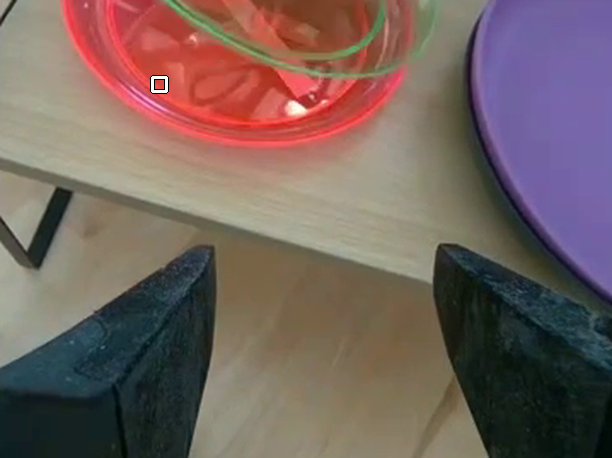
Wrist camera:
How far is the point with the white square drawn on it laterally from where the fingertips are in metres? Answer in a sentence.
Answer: The lateral offset of the point with the white square drawn on it from the gripper fingertips is 0.062 m left.
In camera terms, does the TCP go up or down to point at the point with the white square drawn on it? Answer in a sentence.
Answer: To point straight at the point with the white square drawn on it, the robot's hand shifts in its camera picture up.
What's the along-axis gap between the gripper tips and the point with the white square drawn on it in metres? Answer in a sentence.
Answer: Depth-wise, along the approach, the point with the white square drawn on it lies in front of the fingers by 0.134 m.
